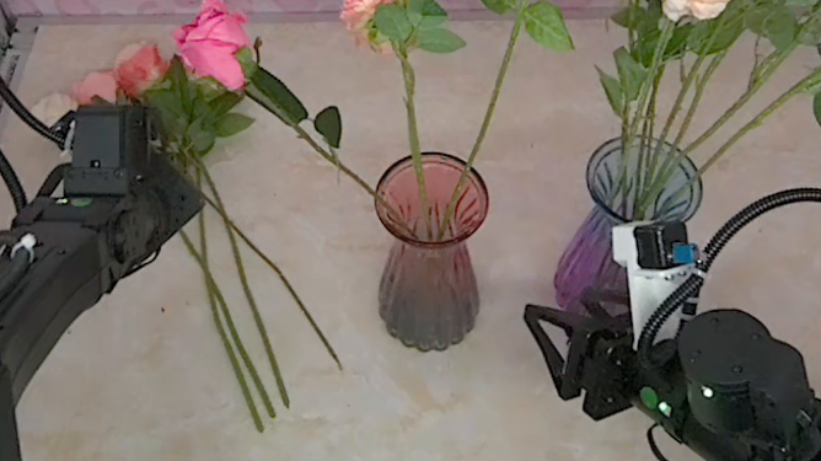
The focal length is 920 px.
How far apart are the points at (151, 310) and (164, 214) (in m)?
0.203
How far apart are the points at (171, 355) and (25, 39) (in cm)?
54.4
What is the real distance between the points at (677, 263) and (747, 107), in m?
0.157
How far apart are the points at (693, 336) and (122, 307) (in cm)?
61.3
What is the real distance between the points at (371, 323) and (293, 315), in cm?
8.3
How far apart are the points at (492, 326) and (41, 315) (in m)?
0.516
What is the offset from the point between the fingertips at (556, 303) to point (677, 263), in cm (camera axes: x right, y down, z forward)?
6.7, -5.3, -11.0
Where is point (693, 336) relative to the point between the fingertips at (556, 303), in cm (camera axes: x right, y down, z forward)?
5.6, -1.9, -17.9
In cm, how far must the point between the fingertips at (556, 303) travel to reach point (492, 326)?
19.9
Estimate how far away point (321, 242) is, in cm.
101.6
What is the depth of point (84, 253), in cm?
61.7
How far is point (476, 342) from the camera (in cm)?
93.8
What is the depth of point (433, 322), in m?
0.908
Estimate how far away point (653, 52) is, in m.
0.748
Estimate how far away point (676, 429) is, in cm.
64.8
